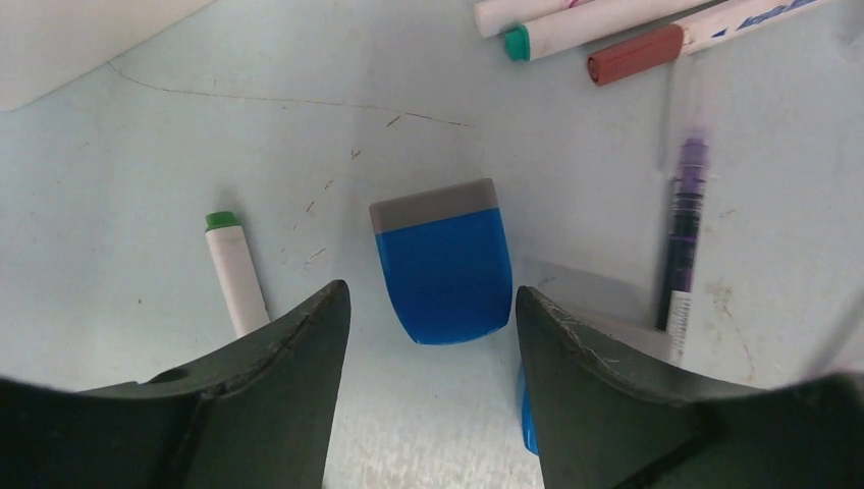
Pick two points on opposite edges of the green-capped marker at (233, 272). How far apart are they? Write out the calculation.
Actual size ≈ 1.3 cm
Endpoints: (218, 277), (253, 266)
Size in pixels = √((253 − 218)² + (277 − 266)²) = 37 px
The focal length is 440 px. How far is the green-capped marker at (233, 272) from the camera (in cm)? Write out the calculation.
Distance = focal length × actual size / size in pixels = 440 × 1.3 / 37 = 15.5 cm
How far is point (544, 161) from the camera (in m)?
0.164
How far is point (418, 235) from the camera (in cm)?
14.5
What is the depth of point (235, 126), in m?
0.172
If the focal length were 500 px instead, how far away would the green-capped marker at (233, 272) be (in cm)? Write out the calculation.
Distance = focal length × actual size / size in pixels = 500 × 1.3 / 37 = 17.6 cm
